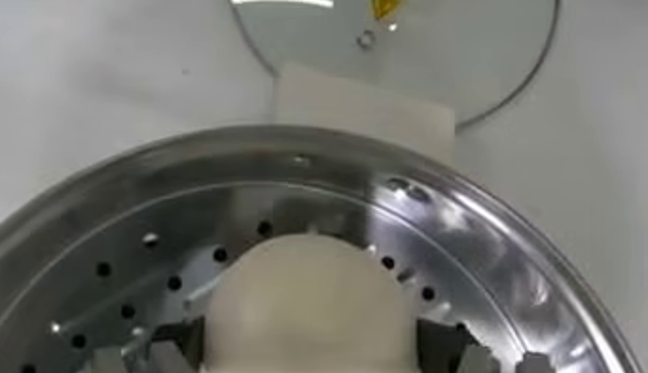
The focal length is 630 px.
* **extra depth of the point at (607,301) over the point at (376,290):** 24.8 centimeters
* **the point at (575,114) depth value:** 51.6 centimeters
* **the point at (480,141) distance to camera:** 49.8 centimeters
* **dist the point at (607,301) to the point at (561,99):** 16.1 centimeters
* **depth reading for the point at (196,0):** 49.5 centimeters
